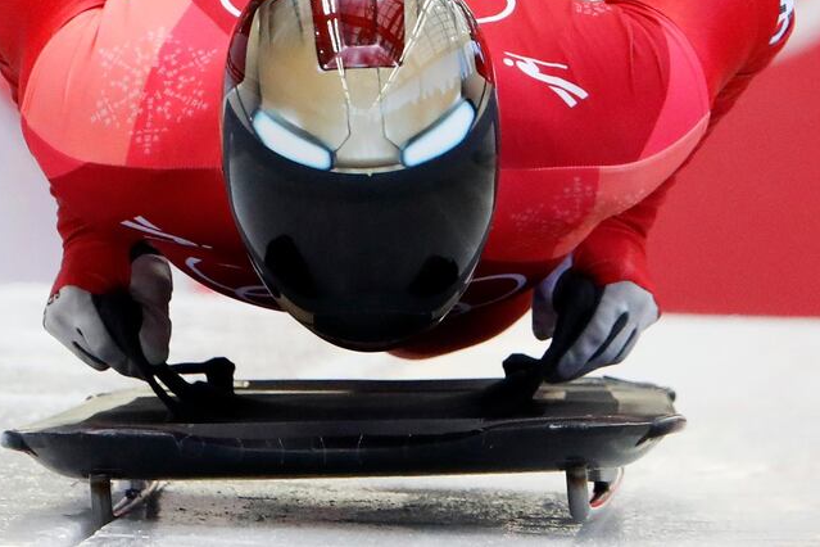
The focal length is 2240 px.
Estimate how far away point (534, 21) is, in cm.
193.2
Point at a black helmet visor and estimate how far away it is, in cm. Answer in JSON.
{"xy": [363, 235], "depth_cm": 174.3}
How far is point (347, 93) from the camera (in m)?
1.71
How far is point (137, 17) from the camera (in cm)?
192.7
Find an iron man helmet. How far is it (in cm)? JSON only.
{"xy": [361, 147], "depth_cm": 171.9}
